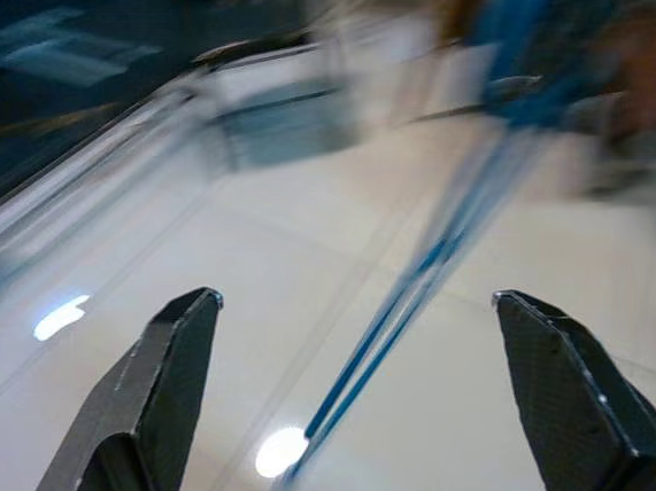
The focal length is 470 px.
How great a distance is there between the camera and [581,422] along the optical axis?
0.251ft

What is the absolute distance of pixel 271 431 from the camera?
0.87m

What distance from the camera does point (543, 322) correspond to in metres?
0.09

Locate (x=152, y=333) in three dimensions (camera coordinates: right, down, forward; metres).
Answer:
(-0.033, 0.016, 0.088)

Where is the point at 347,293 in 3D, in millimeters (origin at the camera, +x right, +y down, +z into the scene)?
(44, 106, 1047)

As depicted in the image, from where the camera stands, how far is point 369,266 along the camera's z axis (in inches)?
43.15

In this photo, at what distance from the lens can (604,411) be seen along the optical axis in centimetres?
7.2

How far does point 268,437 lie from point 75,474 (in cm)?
86.5

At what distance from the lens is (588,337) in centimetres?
8.6

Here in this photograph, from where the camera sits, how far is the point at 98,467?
0.06m

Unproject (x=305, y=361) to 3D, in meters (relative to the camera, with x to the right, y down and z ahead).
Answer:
(-0.046, 0.235, 0.949)

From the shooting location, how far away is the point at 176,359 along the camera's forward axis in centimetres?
8.2

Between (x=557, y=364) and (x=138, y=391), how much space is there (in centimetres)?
7.2

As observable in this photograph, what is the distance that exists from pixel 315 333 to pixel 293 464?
26.0cm

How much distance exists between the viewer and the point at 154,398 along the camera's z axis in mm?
72

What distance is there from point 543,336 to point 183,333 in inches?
2.74

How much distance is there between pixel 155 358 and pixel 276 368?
0.89m
